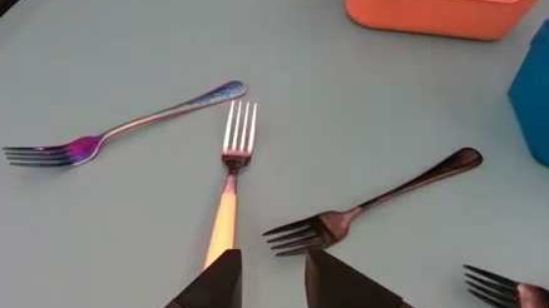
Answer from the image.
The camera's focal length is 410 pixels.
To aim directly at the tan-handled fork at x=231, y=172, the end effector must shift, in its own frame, down.
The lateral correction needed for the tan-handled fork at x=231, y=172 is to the left.
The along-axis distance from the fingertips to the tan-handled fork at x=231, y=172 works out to 20 centimeters.
